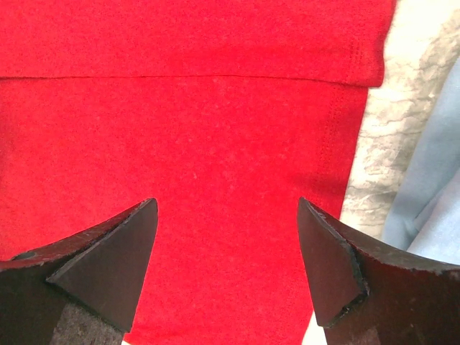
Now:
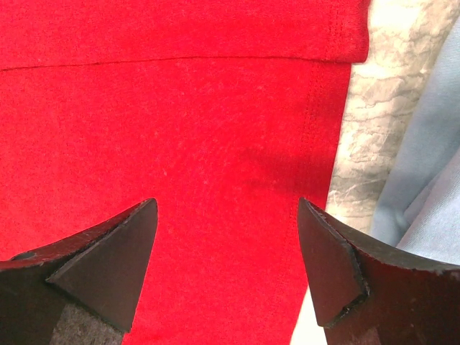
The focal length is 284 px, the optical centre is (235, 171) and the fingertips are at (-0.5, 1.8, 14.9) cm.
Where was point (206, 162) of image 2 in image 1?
[234, 168]
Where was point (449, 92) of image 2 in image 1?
[454, 114]
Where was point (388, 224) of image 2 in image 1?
[398, 231]
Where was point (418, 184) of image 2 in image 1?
[427, 195]
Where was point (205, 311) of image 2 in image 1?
[221, 310]
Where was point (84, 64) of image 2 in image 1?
[129, 76]
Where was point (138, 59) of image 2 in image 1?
[180, 74]
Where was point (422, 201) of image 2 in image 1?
[430, 210]
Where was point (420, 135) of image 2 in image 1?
[428, 151]
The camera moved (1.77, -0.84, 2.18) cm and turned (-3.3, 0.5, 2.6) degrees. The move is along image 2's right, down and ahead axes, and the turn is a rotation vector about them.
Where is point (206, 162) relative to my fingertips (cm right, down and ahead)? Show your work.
In image 1: (234, 168)
Lens distortion: small
Corrected for the turn = (234, 168) rotated by (3.3, -0.5, -2.6) degrees = (231, 152)
Shift in x = 231 - 206 = 25 px
Pixels from centre = 231 - 235 = -4 px
Depth = (focal length * move right - pixels from centre * move ahead) / shift = (284 * 1.77 - (-4) * 2.18) / 25 = (502.68 - (-8.72)) / 25 = 511.4 / 25 = 20.5 cm
Right of the camera = (x - centre x) * depth / focal length = (206 - 235) * 20.5 / 284 = -2.1 cm
Down from the camera = (y - centre y) * depth / focal length = (162 - 171) * 20.5 / 284 = -0.6 cm
From the fingertips = (right, down, depth) - fingertips = (-2.1, -0.6, 20.5) - (-0.5, 1.8, 14.9) = (-1.6, -2.4, 5.6) cm
Between the fingers? no
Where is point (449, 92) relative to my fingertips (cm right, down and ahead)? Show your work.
In image 1: (454, 114)
Lens distortion: small
Corrected for the turn = (454, 114) rotated by (3.3, -0.5, -2.6) degrees = (450, 87)
Shift in y = 87 - 92 = -5 px, too small to triangulate
Depth by eye: about 15.2 cm
Right of the camera: about 11.6 cm
Down from the camera: about -4.3 cm
From the fingertips = (right, down, depth) - fingertips = (11.6, -4.3, 15.2) - (-0.5, 1.8, 14.9) = (12.1, -6.1, 0.3) cm
Between the fingers? no
